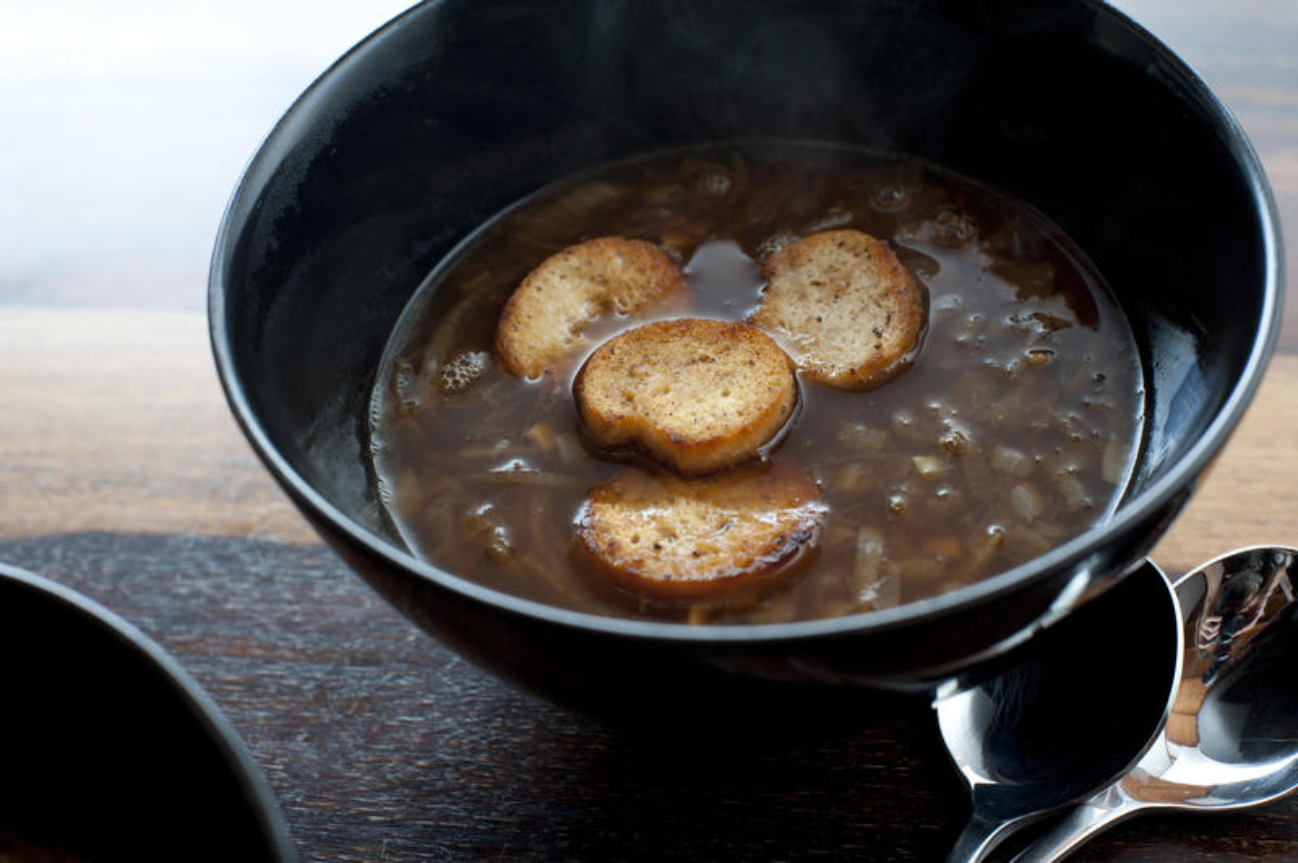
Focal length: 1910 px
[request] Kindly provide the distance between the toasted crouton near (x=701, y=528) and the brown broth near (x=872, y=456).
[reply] roughly 0.033 m
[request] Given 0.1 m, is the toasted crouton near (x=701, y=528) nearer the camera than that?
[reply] nope
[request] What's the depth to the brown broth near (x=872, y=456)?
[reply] roughly 0.327 m
